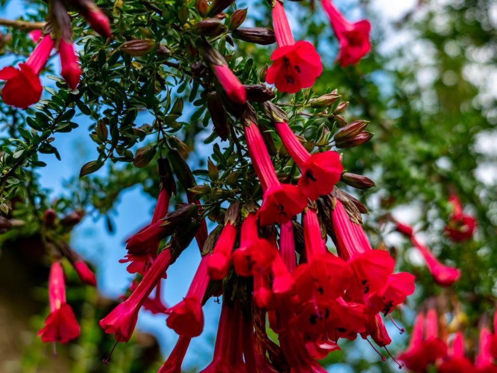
- length of the cantuta flower near (270, 184): 6.0 cm
- the unopened bud near (255, 35) estimated length: 2.8 cm
- the unopened bud near (255, 35) width: 1.0 cm
- true length of the bright pink flower near (361, 258): 6.9 cm
